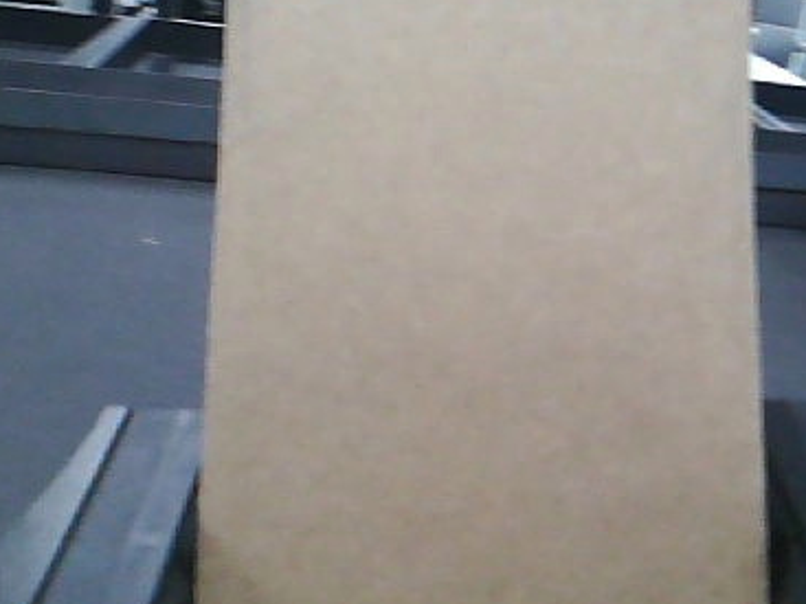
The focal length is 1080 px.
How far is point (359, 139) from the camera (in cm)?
9.4
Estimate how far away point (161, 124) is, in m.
1.01
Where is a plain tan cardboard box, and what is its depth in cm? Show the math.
Pixel: (486, 216)
Edges: (216, 215), (752, 215)
Span in pixels = 752 - 216 = 536 px
Real span ≈ 4.7 cm
Distance from the camera = focal length × real span / span in pixels = 1080 × 4.7 / 536 = 9.5 cm
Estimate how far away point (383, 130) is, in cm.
9.5
